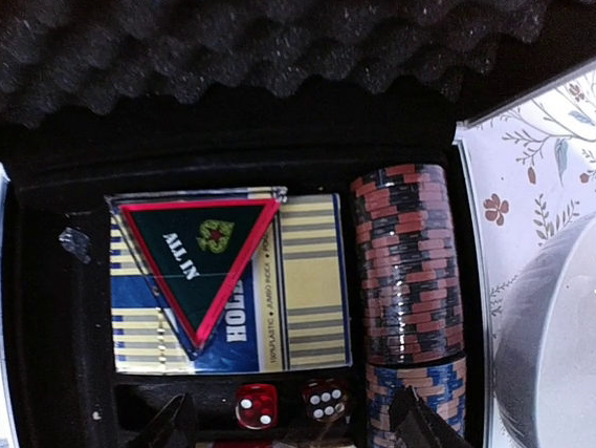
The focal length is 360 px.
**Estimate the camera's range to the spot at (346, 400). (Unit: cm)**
The depth is 12.3 cm.

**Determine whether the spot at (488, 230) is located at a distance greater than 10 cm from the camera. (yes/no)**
yes

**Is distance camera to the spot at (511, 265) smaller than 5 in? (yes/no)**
no

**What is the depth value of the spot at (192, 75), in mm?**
Estimated at 110 mm.

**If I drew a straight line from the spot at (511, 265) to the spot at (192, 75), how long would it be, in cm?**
I get 17.0 cm.

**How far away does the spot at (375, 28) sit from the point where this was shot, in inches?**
That's 3.4 in.

